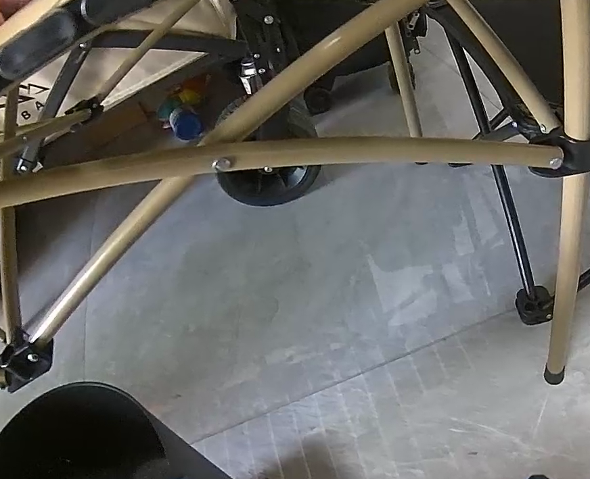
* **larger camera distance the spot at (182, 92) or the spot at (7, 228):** The spot at (182, 92)
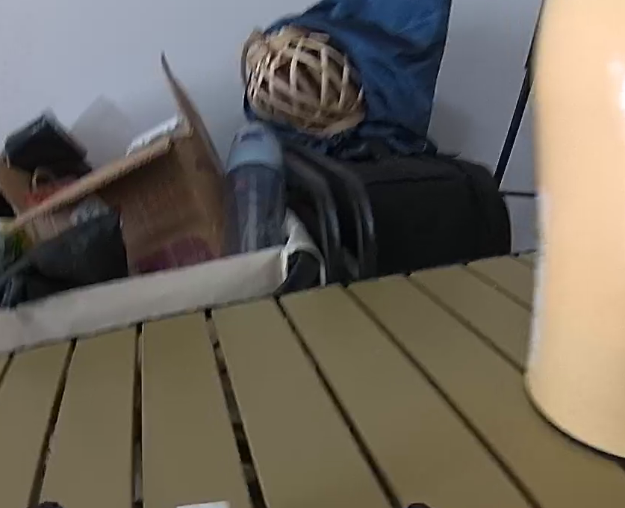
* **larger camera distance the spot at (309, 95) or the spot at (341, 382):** The spot at (309, 95)
